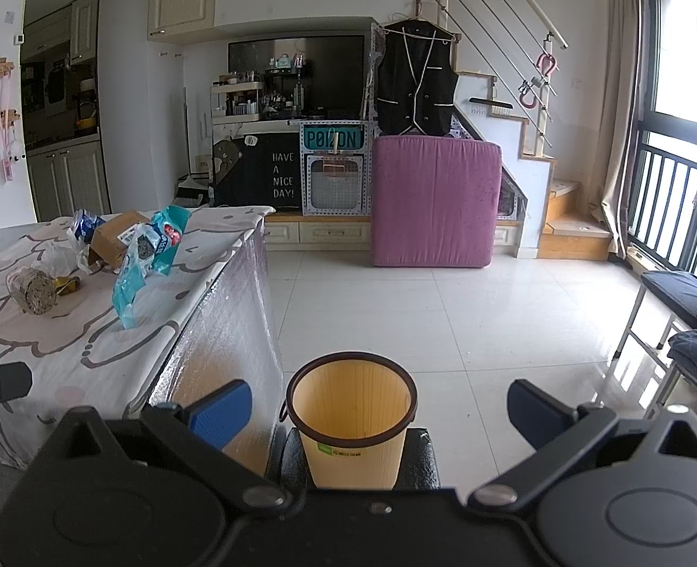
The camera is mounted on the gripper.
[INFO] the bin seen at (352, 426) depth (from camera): 91 cm
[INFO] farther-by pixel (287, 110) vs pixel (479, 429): 105 cm
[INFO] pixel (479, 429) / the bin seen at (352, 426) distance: 58 cm
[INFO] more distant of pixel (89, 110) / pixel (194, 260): Pixel (89, 110)
